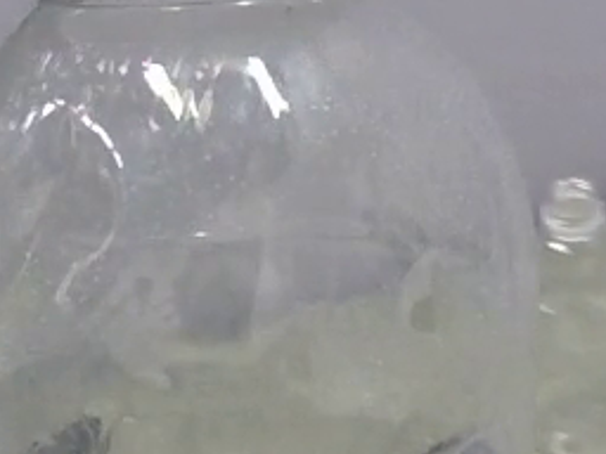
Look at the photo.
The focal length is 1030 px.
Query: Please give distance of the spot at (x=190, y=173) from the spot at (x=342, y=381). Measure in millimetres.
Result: 20
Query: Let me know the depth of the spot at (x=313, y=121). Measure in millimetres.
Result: 83
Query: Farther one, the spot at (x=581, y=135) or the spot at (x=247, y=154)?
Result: spot at (x=581, y=135)
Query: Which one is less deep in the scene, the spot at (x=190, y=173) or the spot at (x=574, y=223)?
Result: spot at (x=190, y=173)
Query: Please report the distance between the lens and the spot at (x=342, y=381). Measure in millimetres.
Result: 80
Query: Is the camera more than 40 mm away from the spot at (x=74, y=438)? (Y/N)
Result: Y
